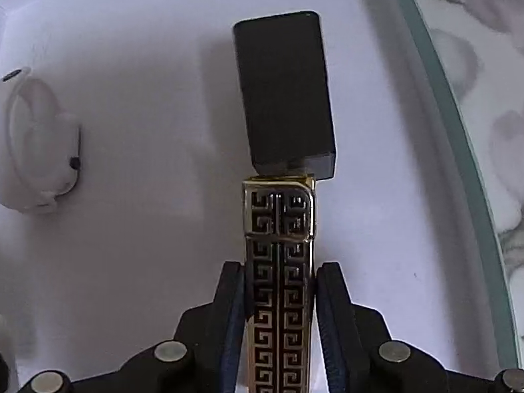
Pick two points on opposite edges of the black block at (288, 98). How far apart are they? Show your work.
Physical size ≈ 2.8 cm
Endpoints: (242, 104), (329, 93)
Size in pixels = √((329 - 242)² + (104 - 93)²) = 88 px
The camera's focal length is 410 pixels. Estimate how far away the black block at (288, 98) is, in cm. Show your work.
Depth = focal length × physical size / size in pixels = 410 × 2.8 / 88 = 13.0 cm
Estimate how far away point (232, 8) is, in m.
0.19
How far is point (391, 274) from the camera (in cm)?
14.5
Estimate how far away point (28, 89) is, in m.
0.15
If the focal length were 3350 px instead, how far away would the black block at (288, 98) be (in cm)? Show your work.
Depth = focal length × physical size / size in pixels = 3350 × 2.8 / 88 = 106.6 cm
